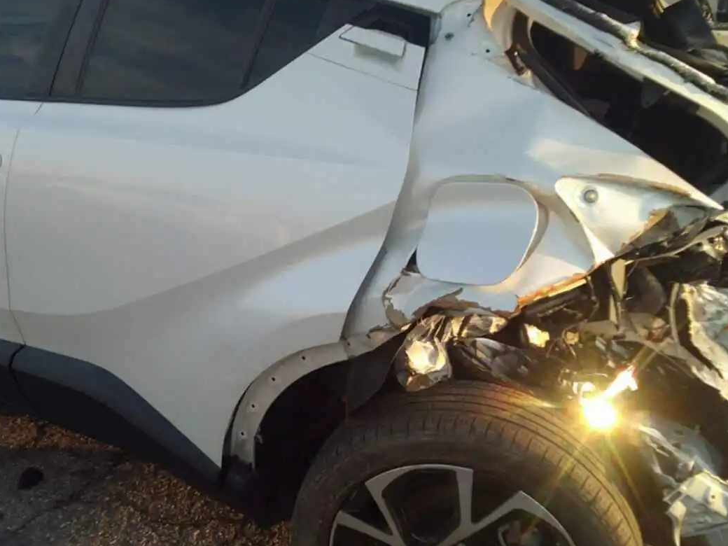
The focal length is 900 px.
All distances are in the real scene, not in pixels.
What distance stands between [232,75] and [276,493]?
1162 millimetres

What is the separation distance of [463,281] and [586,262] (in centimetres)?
28

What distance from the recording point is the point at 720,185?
93.3 inches

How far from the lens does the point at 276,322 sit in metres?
2.24

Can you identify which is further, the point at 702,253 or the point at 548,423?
the point at 702,253

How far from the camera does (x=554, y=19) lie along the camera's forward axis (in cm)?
214

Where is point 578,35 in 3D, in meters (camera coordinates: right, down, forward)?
(0.48, -0.54, 2.14)

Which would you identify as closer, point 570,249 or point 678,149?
point 570,249

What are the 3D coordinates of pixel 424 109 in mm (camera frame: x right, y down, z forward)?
(138, -386, 2184)

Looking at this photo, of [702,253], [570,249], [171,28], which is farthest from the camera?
[702,253]

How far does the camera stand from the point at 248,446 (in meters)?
2.42

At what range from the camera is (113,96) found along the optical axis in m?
2.50

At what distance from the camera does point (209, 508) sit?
2985 millimetres

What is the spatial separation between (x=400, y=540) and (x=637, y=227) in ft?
3.06

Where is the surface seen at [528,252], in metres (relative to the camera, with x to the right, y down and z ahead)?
(0.36, -0.04, 2.09)

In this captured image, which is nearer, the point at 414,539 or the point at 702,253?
the point at 414,539

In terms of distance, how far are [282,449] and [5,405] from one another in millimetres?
1168

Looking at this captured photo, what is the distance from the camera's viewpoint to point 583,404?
2.33m

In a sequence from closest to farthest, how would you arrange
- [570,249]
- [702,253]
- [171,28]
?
[570,249] → [171,28] → [702,253]

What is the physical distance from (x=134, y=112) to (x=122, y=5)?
14.1 inches

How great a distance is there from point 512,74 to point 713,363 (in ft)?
3.59

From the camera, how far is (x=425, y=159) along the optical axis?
7.05ft

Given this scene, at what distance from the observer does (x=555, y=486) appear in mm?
2082
